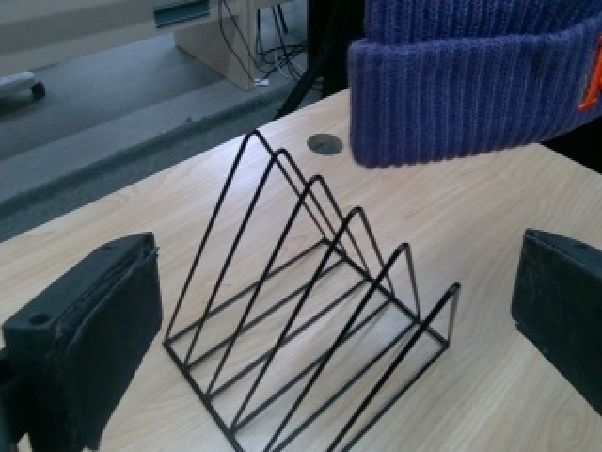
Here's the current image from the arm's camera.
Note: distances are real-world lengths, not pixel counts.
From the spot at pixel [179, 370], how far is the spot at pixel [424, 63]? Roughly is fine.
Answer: 11in
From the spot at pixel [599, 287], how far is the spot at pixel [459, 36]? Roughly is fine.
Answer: 6in
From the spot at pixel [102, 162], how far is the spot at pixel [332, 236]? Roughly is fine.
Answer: 47in
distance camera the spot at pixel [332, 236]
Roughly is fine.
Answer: 17in
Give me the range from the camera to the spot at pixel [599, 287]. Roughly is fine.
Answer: 3in
